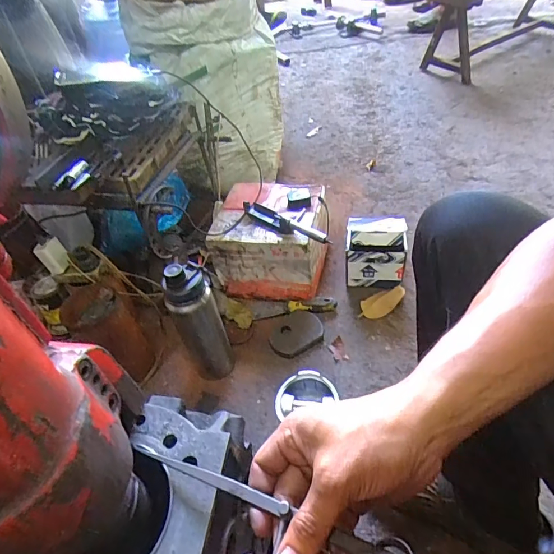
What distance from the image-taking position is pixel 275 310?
0.91 m

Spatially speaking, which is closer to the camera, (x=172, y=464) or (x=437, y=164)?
(x=172, y=464)

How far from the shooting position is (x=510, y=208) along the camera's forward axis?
408mm

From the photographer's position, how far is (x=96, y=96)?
2.406 feet

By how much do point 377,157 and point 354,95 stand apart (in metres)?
0.48

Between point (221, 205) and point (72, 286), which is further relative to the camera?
point (221, 205)

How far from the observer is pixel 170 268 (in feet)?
2.18

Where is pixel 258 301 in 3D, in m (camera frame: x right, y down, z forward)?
(-0.040, 0.054, 0.934)

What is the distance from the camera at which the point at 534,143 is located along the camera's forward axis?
47.80 inches

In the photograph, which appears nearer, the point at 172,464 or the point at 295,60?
the point at 172,464

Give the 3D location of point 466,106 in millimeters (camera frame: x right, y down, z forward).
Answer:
(637, -573, 1417)

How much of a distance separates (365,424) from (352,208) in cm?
95.1

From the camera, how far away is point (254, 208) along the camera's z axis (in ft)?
2.87

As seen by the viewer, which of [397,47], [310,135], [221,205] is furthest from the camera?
[397,47]

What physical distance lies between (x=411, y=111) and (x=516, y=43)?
0.62 metres

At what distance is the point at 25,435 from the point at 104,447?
55 mm

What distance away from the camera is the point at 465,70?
156.8 cm

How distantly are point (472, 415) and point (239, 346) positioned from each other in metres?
0.63

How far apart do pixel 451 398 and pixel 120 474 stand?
0.21 m

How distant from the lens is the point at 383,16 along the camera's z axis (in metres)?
2.27

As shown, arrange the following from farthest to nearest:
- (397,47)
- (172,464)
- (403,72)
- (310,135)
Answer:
(397,47) → (403,72) → (310,135) → (172,464)

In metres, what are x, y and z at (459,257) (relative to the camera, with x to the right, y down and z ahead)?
(0.177, -0.019, 0.407)

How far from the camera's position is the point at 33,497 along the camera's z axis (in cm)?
19.2
